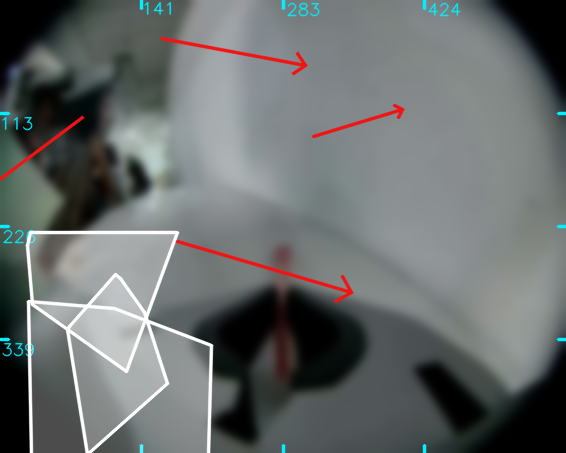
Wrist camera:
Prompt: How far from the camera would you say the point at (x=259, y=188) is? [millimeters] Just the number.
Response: 287

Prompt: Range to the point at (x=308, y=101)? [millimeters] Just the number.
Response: 130

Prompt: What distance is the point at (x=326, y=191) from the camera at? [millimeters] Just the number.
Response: 173

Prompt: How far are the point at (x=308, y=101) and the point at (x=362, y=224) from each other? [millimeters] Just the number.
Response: 167

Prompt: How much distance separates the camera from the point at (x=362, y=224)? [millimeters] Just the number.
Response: 152

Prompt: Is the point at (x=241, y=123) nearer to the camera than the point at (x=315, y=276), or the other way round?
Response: point at (x=315, y=276)

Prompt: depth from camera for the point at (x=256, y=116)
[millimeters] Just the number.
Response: 205

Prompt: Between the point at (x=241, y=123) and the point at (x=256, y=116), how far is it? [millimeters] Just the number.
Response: 61

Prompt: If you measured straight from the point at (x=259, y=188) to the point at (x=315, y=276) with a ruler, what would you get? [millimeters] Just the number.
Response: 219

